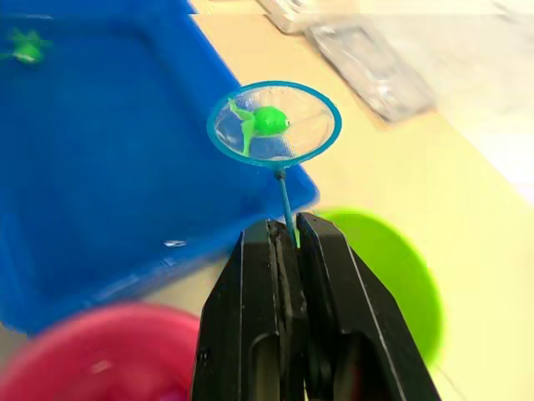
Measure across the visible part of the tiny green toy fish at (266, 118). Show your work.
True size: about 2.6 cm
Edge pixels: (241, 126), (284, 113)
Apparent size = sqrt((284 - 241)^2 + (126 - 113)^2) = 45 px
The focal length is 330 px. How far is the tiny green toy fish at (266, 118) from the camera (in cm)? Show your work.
Depth = focal length * true size / apparent size = 330 * 2.6 / 45 = 19.1 cm
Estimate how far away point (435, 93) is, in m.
0.570
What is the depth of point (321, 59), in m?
0.503
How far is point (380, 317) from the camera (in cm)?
5.9
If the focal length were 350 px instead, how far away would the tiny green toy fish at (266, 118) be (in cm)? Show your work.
Depth = focal length * true size / apparent size = 350 * 2.6 / 45 = 20.2 cm
